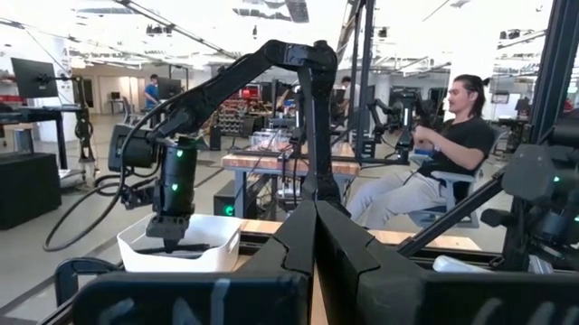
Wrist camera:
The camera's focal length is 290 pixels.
* **point [213, 45] range from camera:** 16 feet
* **which farther point [194, 115] or point [88, 37]:** Point [88, 37]
* **line length point [127, 70] to point [213, 45]:** 5 feet
* **closer to viewer point [464, 267] vs point [127, 70]:** Point [464, 267]
* **camera-to-point [131, 233] distance:** 2 feet
* **depth to point [325, 24]:** 15 feet
